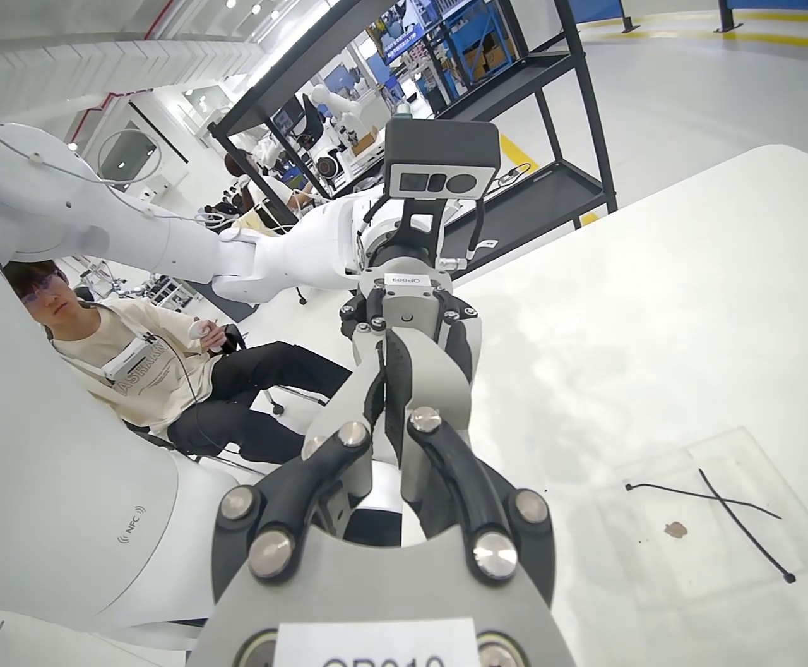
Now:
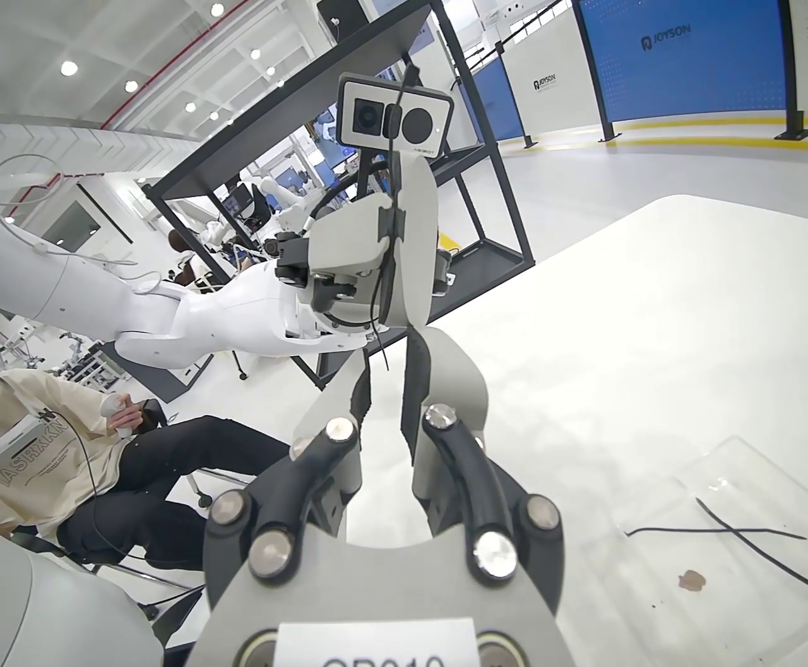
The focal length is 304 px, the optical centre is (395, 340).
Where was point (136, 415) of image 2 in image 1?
[219, 337]
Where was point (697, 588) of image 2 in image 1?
[678, 536]
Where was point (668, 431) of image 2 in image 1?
[693, 410]
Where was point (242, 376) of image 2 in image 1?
[302, 301]
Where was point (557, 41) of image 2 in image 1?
out of view
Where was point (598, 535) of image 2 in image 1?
[607, 483]
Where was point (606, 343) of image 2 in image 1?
[658, 317]
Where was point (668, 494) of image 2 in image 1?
[676, 462]
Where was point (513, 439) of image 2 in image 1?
[549, 396]
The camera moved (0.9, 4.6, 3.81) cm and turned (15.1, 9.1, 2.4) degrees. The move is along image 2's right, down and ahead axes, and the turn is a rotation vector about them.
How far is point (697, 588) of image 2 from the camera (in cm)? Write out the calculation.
Match in image 1: (678, 536)
Lens distortion: too large to triangulate
Estimated depth ≈ 15.5 cm
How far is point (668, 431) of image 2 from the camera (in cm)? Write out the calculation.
Match in image 1: (693, 410)
Lens distortion: too large to triangulate
Estimated depth ≈ 22.0 cm
